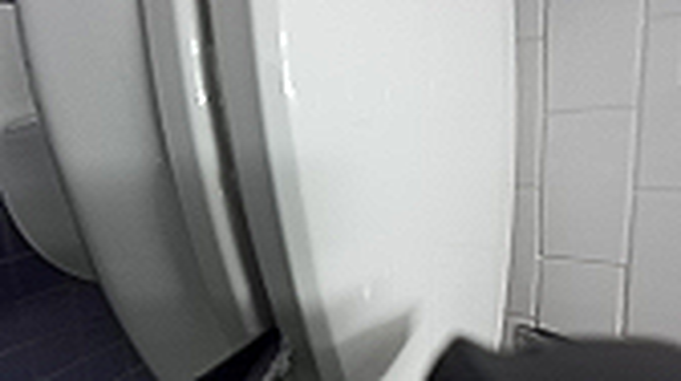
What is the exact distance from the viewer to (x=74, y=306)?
470mm

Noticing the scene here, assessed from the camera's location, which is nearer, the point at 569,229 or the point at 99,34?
the point at 99,34

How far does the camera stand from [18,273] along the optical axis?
16.57 inches

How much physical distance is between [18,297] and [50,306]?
0.118ft

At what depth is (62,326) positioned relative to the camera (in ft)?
1.507

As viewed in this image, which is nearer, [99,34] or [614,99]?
[99,34]

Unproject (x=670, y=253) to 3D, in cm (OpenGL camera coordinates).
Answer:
(39.7, -6.2, -42.5)

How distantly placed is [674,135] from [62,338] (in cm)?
78.0

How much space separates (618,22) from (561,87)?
8.8 centimetres

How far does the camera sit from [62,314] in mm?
459

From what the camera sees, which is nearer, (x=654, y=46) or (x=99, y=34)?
(x=99, y=34)

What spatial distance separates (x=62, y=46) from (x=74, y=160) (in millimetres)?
35

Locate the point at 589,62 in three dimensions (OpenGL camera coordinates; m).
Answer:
(0.318, 0.172, -0.450)

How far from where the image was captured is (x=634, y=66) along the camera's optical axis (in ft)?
1.396

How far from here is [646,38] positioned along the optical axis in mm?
417

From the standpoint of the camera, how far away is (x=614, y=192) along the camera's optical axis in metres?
0.450

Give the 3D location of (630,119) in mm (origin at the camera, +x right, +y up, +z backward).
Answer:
(355, 98, -434)

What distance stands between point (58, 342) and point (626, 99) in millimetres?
763

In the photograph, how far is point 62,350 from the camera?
1.509 feet

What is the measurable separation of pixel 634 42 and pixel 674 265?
26.7cm

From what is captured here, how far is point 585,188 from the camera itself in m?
0.465
